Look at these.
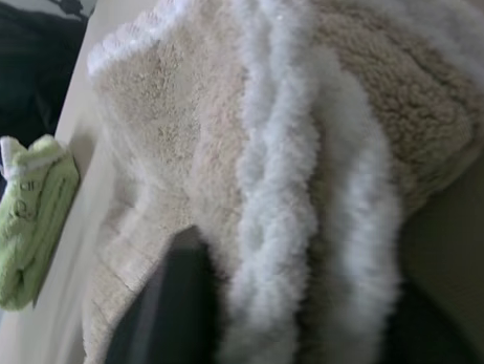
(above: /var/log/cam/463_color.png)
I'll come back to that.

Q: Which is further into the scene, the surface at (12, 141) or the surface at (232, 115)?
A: the surface at (12, 141)
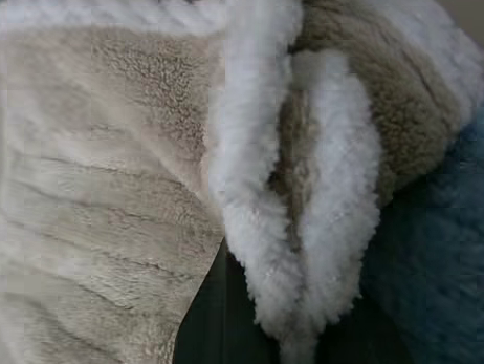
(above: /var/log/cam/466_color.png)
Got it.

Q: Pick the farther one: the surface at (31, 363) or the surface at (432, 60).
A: the surface at (31, 363)
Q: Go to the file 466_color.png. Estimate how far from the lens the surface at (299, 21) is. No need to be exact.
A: around 70 mm
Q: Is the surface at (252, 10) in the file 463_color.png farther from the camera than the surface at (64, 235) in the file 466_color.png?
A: no
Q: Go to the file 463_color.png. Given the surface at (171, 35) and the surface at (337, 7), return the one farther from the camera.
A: the surface at (171, 35)
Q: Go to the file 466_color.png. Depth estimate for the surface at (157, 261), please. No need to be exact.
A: around 102 mm
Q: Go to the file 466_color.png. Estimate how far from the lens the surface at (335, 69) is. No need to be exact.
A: around 68 mm
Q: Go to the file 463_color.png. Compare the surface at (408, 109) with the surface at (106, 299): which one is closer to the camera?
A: the surface at (408, 109)
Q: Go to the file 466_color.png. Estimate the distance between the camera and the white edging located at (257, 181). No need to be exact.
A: around 62 mm
